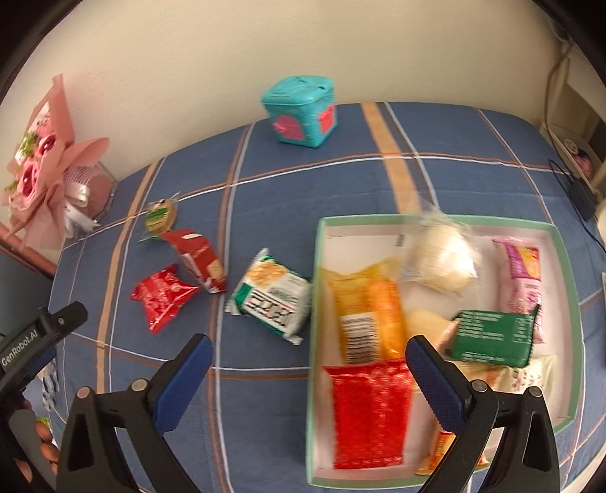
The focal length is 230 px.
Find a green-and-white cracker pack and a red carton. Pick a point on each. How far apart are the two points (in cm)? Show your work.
Green-and-white cracker pack: at (273, 300), depth ≈ 19.3 cm
Red carton: at (203, 264), depth ≈ 19.9 cm
Difference in the image plane ≈ 7.3 cm
Depth difference = 19.9 - 19.3 = 0.6 cm
Total distance = √(difference in the image plane² + depth difference²) = √(7.3² + 0.6²) = 7.3 cm
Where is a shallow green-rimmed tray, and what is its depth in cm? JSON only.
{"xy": [316, 288], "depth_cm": 18.3}
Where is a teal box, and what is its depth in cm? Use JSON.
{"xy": [301, 110], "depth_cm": 23.3}
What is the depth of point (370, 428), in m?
0.132
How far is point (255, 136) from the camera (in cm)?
32.9
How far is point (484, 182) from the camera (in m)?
0.218
